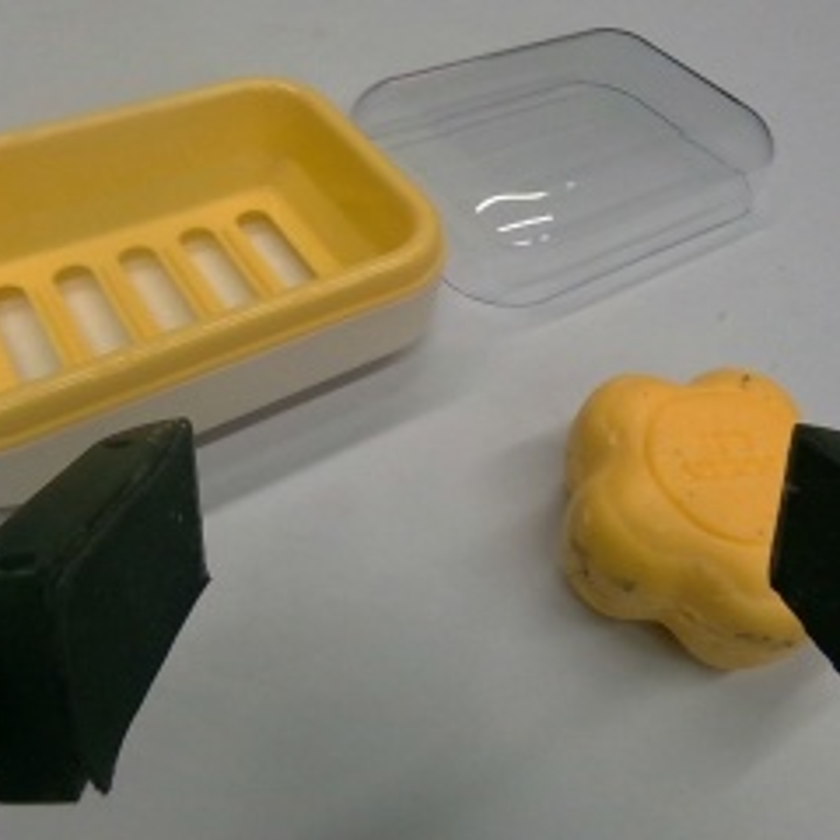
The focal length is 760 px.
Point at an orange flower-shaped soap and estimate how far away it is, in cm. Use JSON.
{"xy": [677, 446], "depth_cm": 15.2}
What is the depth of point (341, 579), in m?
0.165
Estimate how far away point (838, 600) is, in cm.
8.4
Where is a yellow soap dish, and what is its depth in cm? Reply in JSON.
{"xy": [138, 264], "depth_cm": 21.0}
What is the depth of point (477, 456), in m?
0.188
